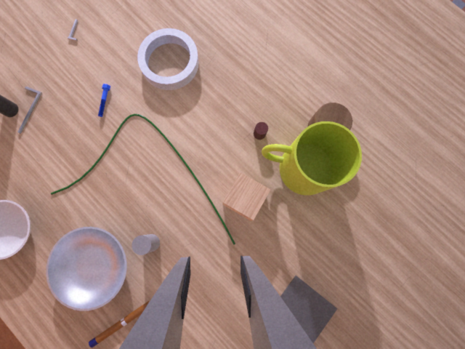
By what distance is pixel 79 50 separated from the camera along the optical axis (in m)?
0.533

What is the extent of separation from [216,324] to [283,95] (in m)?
0.383

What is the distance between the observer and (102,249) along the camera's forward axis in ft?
1.557

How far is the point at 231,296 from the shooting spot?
473 millimetres

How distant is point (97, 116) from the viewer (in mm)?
514

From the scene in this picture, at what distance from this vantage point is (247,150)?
0.512 metres

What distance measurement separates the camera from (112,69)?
1.734 ft

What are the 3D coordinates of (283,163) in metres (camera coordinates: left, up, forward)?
(-0.077, 0.017, 0.471)

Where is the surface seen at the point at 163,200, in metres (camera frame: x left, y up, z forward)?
(0.113, -0.042, 0.494)

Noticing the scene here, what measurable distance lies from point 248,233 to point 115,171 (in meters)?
0.240

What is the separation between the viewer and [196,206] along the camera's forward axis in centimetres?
49.4

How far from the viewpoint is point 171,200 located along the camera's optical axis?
49.4 cm

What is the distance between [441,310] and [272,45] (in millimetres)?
498

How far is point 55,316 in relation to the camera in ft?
1.510

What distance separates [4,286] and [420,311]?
63.9 cm

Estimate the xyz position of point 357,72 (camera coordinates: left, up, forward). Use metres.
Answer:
(-0.213, 0.175, 0.540)
